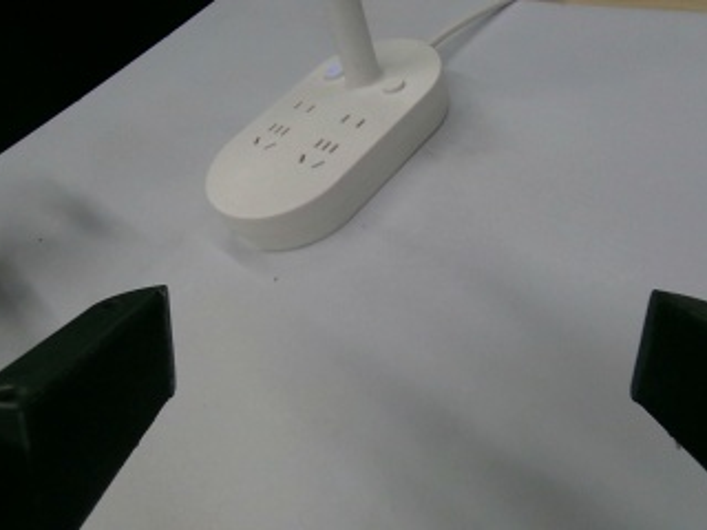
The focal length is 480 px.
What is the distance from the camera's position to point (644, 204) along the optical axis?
0.229 m

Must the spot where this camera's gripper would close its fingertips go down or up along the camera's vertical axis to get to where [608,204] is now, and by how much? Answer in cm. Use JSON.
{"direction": "up", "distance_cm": 3.8}

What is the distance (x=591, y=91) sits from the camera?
0.287m

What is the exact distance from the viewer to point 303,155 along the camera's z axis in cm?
28.0

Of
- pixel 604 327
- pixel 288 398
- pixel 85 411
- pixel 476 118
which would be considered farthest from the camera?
pixel 476 118

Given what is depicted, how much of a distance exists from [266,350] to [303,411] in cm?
4.1

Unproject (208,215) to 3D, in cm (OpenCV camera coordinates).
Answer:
(-9.8, -3.4, 32.3)

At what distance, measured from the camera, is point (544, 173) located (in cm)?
25.9

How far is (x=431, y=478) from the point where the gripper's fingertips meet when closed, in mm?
105

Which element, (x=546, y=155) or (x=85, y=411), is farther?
(x=546, y=155)

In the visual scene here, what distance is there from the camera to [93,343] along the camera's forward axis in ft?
0.233

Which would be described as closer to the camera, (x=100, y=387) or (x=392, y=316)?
(x=100, y=387)

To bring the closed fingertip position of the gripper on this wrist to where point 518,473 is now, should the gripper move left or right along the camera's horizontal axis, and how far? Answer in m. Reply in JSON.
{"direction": "right", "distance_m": 0.052}

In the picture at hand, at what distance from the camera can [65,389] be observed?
0.209ft

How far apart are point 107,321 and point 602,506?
168mm

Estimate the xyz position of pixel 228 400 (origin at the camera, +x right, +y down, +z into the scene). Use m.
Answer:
(-0.060, 0.066, 0.232)

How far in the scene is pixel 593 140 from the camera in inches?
10.34

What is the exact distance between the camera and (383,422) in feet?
0.665

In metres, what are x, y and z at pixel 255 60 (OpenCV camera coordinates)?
(-0.091, -0.189, 0.443)

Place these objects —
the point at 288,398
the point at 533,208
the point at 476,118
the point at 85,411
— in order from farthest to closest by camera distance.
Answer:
the point at 476,118
the point at 533,208
the point at 288,398
the point at 85,411

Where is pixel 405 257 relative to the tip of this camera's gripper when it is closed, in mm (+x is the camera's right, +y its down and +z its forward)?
(19, -13, 140)

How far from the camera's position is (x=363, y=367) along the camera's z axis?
22.1 cm

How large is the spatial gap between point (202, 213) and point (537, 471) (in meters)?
0.254

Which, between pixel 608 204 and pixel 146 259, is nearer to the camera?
pixel 608 204

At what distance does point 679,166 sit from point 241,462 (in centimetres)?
25.1

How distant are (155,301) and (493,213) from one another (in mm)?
202

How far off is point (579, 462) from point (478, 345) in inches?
2.34
